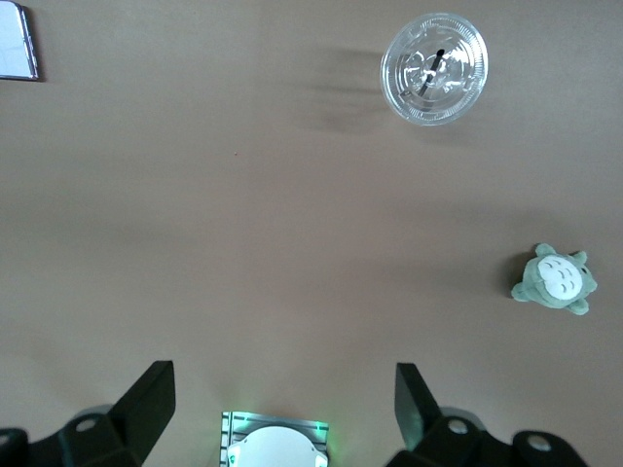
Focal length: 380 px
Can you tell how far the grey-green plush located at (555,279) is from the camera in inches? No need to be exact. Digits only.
20
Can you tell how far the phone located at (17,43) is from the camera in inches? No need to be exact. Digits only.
18
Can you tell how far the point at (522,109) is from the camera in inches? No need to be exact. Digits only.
19
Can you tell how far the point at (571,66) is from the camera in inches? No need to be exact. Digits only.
19
